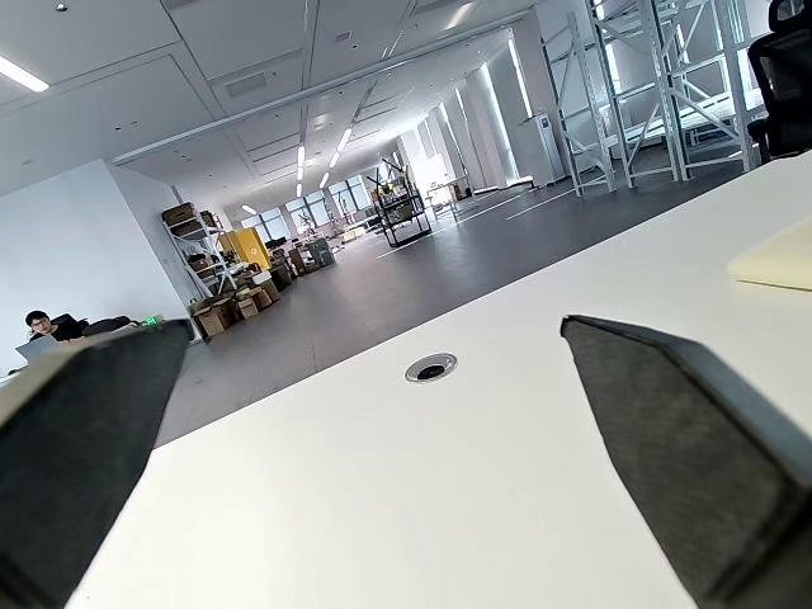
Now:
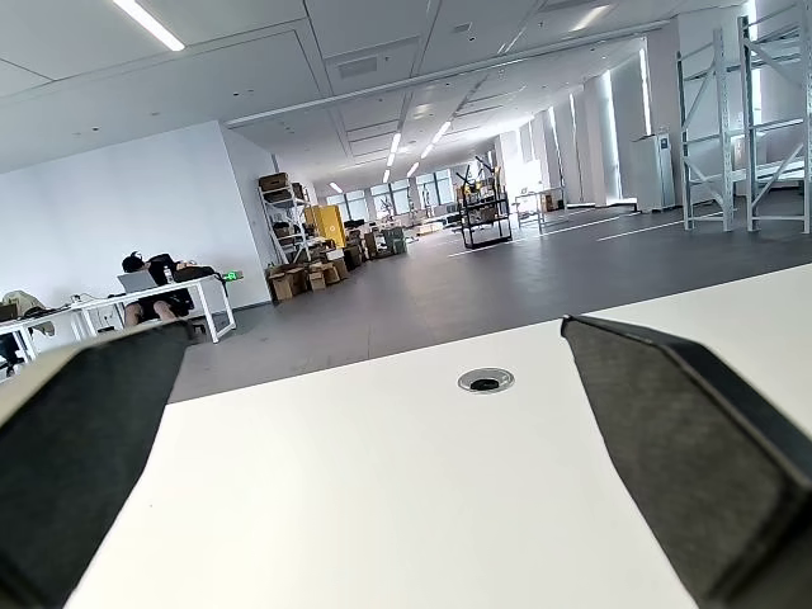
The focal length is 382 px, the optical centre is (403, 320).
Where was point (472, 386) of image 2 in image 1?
[419, 376]
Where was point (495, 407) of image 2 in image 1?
[443, 388]
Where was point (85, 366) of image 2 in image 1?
on the gripper
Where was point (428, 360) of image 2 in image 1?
[373, 360]
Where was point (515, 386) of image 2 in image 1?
[459, 367]
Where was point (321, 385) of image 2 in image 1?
[271, 409]
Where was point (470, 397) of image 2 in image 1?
[419, 384]
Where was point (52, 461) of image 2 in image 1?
on the gripper
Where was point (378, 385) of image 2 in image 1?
[329, 394]
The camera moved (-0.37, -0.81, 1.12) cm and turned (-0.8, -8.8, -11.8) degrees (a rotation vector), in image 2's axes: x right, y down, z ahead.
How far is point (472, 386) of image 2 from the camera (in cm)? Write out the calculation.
In image 1: (419, 376)
Lens distortion: small
Without the rotation = (419, 376) rotated by (0.8, 8.8, 11.8) degrees = (467, 380)
Shift in y = 380 - 386 = -6 px, too small to triangulate
Depth by eye ≈ 46.2 cm
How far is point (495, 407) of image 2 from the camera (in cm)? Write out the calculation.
In image 1: (443, 388)
Lens distortion: small
Without the rotation = (443, 388) rotated by (0.8, 8.8, 11.8) degrees = (488, 397)
Shift in y = 397 - 407 = -10 px
Pixels from centre = 397 - 320 = 77 px
Depth = (focal length × move down - pixels from centre × move ahead) / shift = (382 × (-0.81) - 77 × 1.12) / (-10) = (-309.42 - 86.24) / (-10) = -395.66 / (-10) = 39.6 cm
